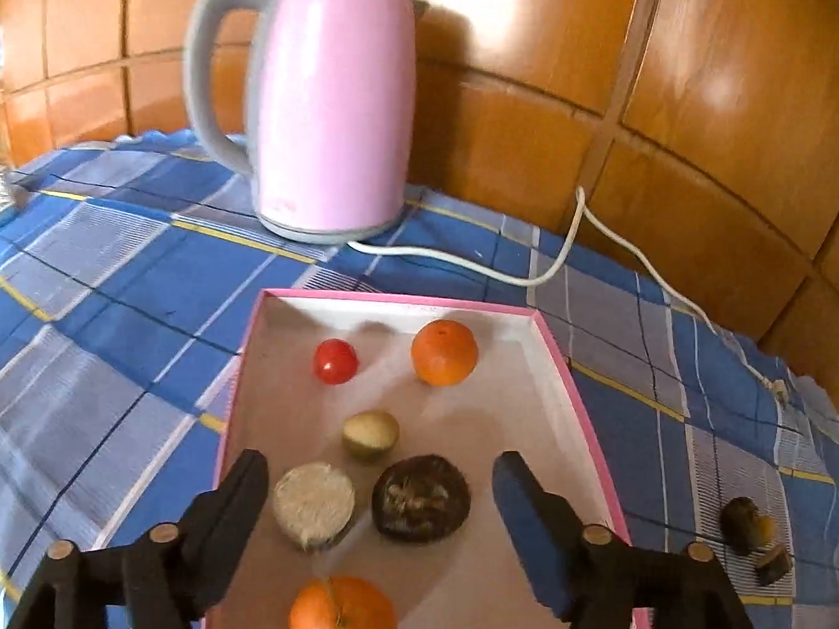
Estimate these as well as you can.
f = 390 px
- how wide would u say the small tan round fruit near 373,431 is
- Something like 1.1 in.
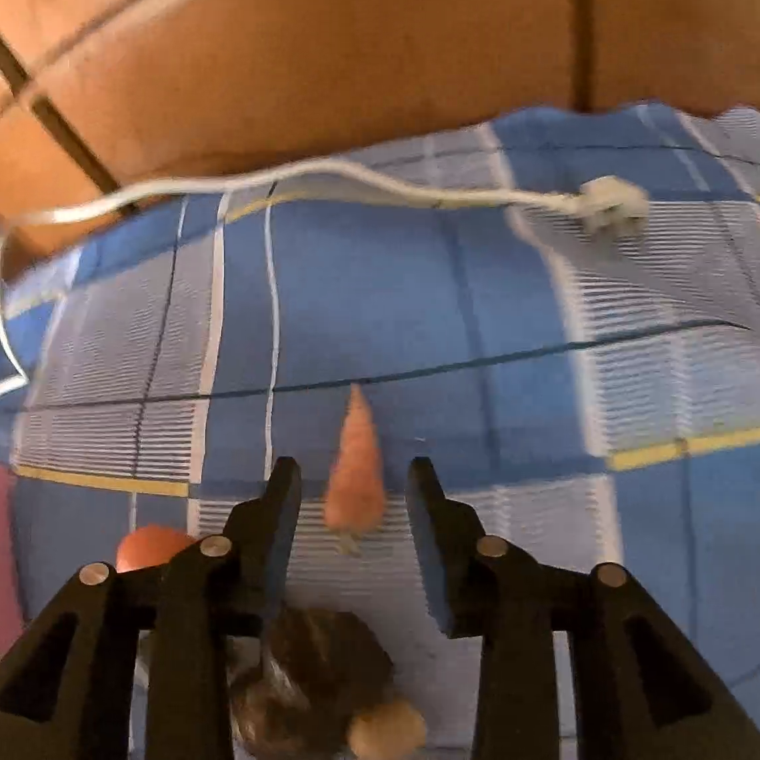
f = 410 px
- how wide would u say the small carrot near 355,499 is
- Something like 0.7 in.
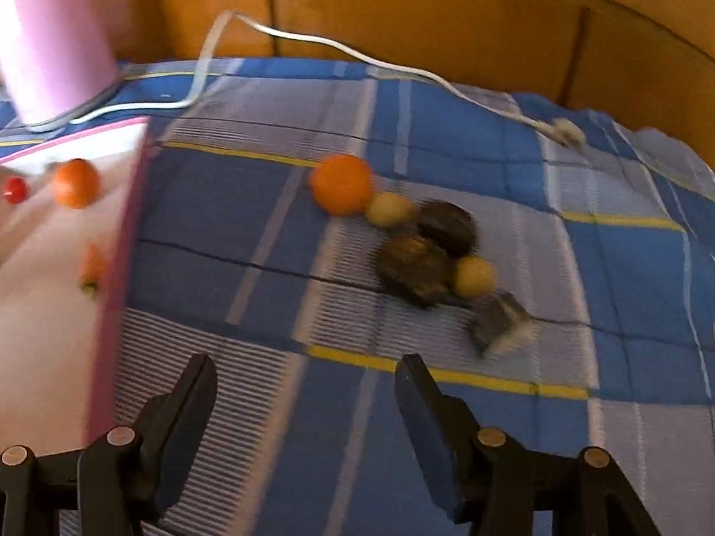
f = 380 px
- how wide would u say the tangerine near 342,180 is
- Something like 1.6 in.
